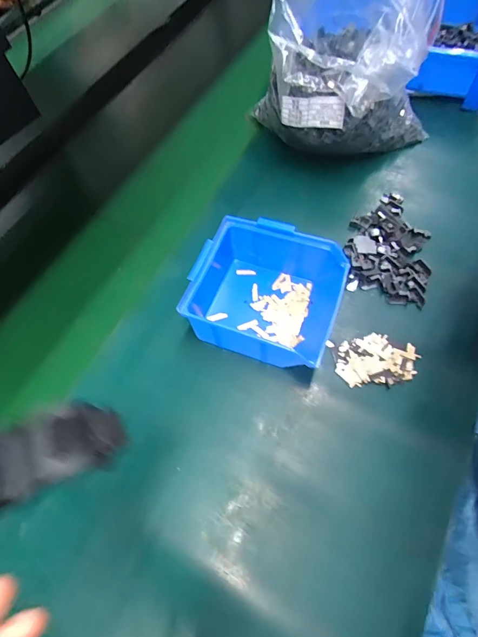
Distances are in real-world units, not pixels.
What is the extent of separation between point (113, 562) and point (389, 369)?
29.7cm

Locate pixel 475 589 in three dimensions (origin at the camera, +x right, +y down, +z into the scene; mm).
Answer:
(196, 225, 302)

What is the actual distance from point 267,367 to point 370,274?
0.153 meters

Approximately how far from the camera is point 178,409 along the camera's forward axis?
13.98 inches

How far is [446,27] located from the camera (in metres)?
0.558

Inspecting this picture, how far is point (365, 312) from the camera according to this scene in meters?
0.390

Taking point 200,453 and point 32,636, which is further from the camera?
point 200,453

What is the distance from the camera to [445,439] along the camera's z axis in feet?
1.069

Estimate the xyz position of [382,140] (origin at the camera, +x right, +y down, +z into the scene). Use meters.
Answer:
(0.183, -0.227, 0.464)

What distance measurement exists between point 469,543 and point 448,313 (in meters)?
0.210

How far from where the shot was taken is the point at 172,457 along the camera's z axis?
0.337m

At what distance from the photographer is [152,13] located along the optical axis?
4.376 ft

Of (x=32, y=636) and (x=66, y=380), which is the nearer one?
(x=32, y=636)

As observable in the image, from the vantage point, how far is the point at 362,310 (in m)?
0.391

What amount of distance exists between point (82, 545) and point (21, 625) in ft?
0.609

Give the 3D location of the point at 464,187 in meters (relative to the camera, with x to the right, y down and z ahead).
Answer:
(0.274, -0.159, 0.443)

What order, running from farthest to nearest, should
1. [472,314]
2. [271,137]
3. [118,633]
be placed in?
[271,137] > [472,314] > [118,633]

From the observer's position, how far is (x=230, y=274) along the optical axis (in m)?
0.419

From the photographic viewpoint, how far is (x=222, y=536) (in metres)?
0.301

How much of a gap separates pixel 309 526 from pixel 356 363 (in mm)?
151

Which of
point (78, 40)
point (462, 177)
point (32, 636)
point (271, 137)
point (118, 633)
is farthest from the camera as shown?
point (78, 40)

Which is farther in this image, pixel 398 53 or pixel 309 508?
pixel 398 53

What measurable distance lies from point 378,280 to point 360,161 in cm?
18.9
